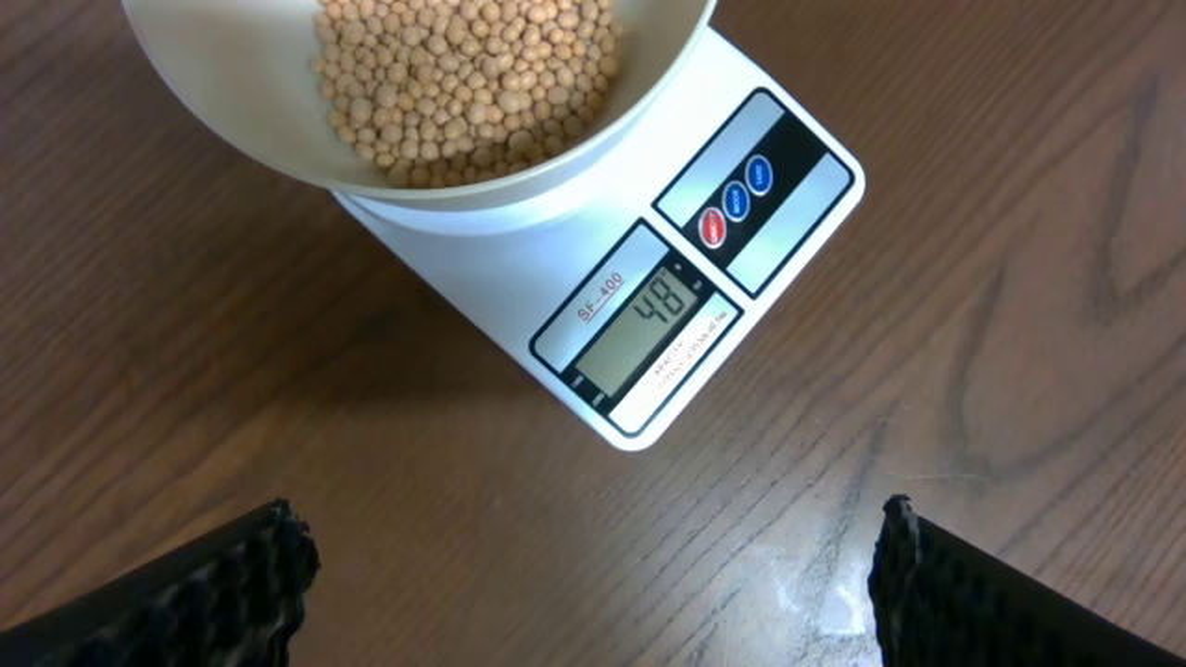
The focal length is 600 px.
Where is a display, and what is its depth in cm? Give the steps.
Position in the image: (664, 299)
Edges: (592, 378), (682, 283)
Span in the image = sqrt((682 - 592)^2 + (378 - 283)^2) = 131 px
Real span: about 5.2 cm
Distance from the camera = focal length * real span / span in the image = 600 * 5.2 / 131 = 23.8 cm
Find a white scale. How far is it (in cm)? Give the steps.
Position in the image: (619, 295)
Edges: (484, 330), (733, 48)
Span in the image = sqrt((733 - 484)^2 + (330 - 48)^2) = 376 px
Real span: about 15.3 cm
Distance from the camera = focal length * real span / span in the image = 600 * 15.3 / 376 = 24.4 cm
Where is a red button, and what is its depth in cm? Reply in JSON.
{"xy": [710, 219], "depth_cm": 24.2}
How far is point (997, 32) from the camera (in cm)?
27.0
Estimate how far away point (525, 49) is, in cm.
21.7
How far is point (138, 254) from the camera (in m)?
0.255
